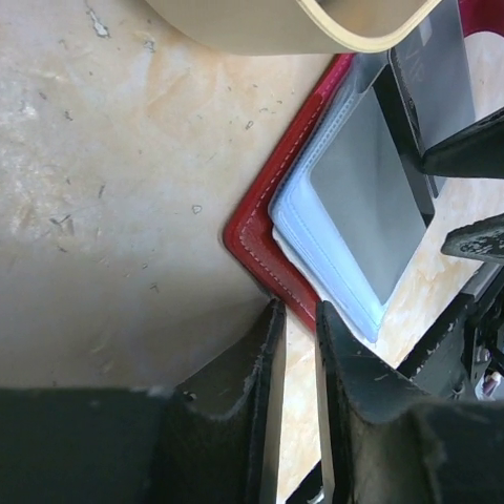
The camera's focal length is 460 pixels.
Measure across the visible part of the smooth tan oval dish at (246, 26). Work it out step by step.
Physical size ≈ 5.1 cm
Opposite edges: (176, 27), (415, 27)
Apparent size = 415 - 176 = 239 px
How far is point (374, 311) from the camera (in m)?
0.190
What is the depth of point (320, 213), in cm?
14.6
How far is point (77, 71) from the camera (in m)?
0.088
